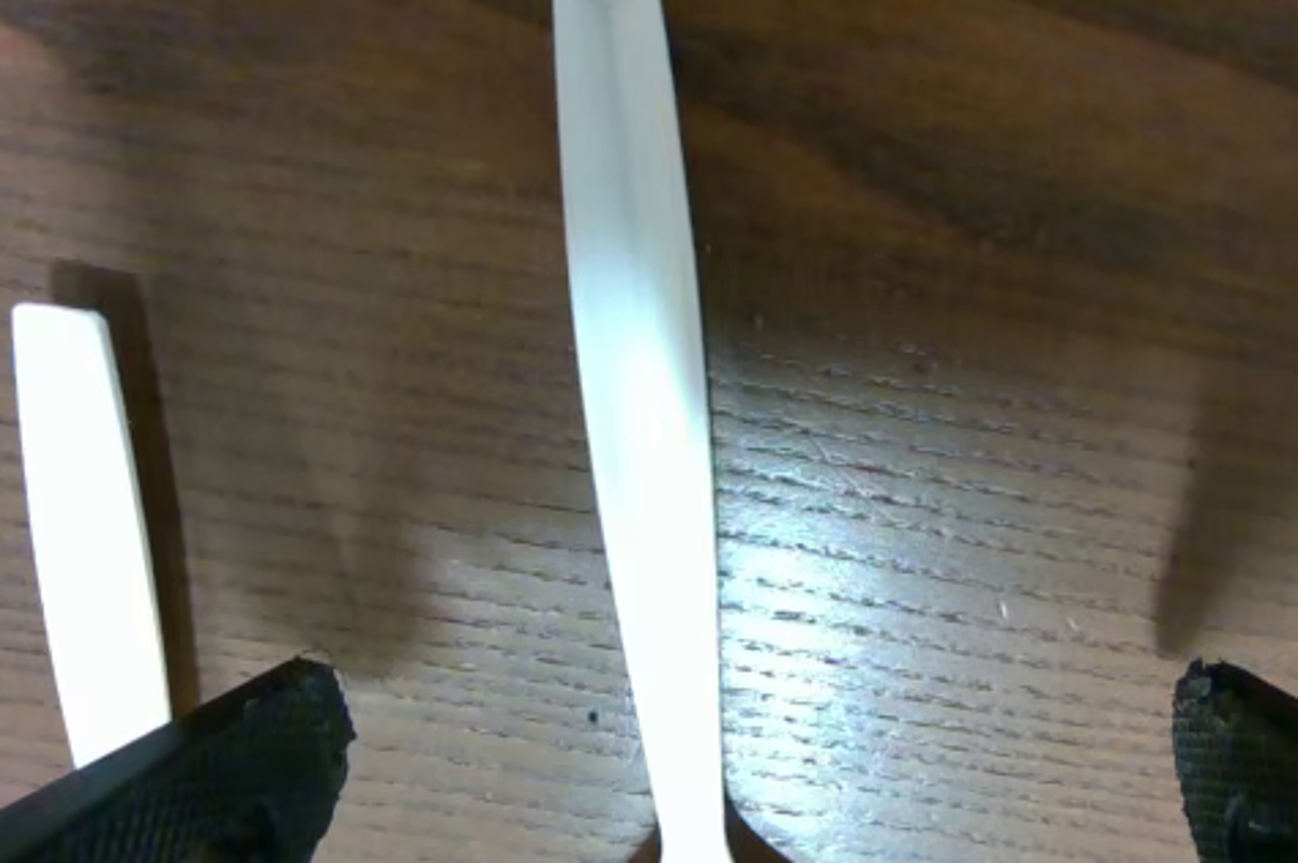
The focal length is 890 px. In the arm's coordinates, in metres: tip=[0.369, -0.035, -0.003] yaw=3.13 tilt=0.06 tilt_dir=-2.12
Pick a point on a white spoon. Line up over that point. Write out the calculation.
White spoon: pixel (624, 195)
Where the gripper would land: (740, 662)
Offset right in the picture ≈ -0.011 m
Offset up in the picture ≈ 0.055 m
Picture right, in the arm's axes = (cos(yaw), sin(yaw)) = (cos(3.13), sin(3.13)) = (-1.000, 0.012)
Picture up, in the arm's axes = (-sin(yaw), cos(yaw)) = (-0.012, -1.000)
Move = offset right × picture right + offset up × picture up = -0.011 × (-1.000, 0.012) + 0.055 × (-0.012, -1.000) = (0.010, -0.055) m
Target = tip + move = (0.369, -0.035) + (0.010, -0.055) = (0.379, -0.090) m
Length of the move = √(0.010² + (-0.055)²) = 0.056 m
Already lined up (within 0.02 m)? 0.056 ≥ 0.02, so no
